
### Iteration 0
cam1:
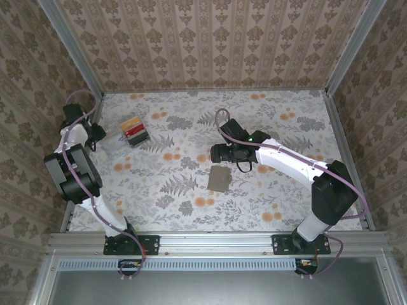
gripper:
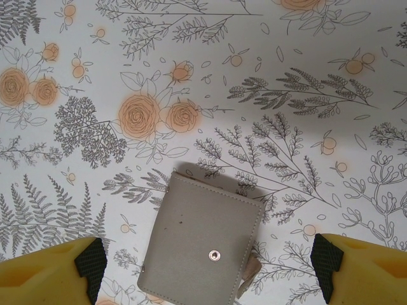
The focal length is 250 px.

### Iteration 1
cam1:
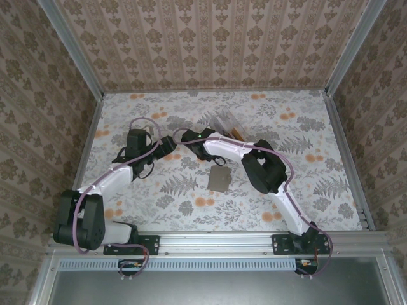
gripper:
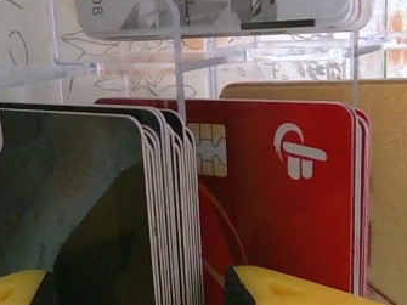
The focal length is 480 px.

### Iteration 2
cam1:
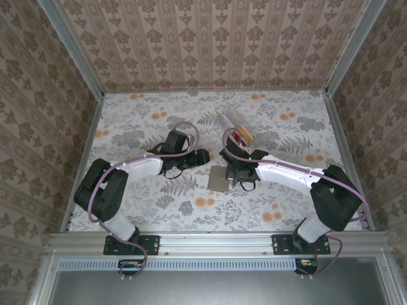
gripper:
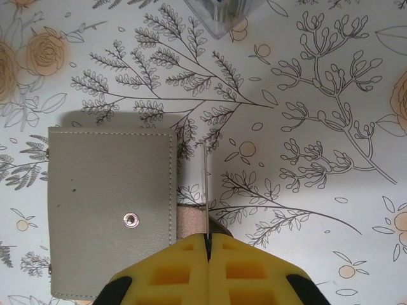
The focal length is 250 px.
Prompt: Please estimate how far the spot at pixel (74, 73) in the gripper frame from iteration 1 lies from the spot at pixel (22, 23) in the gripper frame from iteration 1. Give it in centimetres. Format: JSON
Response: {"result_cm": 2.1}

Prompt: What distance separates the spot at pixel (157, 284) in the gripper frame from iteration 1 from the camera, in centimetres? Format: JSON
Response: {"result_cm": 8.3}

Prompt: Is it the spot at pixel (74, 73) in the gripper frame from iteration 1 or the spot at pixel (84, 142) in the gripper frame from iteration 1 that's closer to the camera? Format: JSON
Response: {"result": "spot at pixel (84, 142) in the gripper frame from iteration 1"}

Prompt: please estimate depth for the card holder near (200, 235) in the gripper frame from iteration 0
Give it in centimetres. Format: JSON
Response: {"result_cm": 19.8}

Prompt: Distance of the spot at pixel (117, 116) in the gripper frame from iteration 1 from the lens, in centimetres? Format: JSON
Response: {"result_cm": 7.6}

